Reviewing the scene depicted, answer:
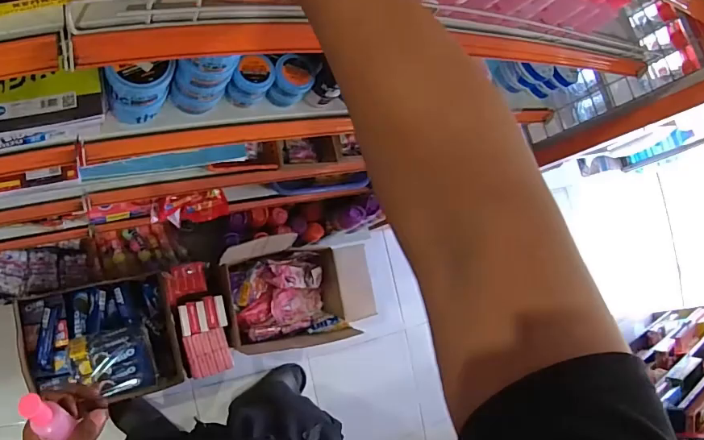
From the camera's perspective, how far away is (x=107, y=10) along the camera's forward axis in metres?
0.333

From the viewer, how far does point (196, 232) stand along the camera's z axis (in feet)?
4.474

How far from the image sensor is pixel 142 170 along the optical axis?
764mm

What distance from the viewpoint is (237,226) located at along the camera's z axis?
134.3 centimetres

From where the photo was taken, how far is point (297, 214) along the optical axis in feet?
4.718

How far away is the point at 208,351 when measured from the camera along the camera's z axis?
3.869 ft

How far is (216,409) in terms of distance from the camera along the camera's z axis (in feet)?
4.728

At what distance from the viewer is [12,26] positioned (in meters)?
0.295
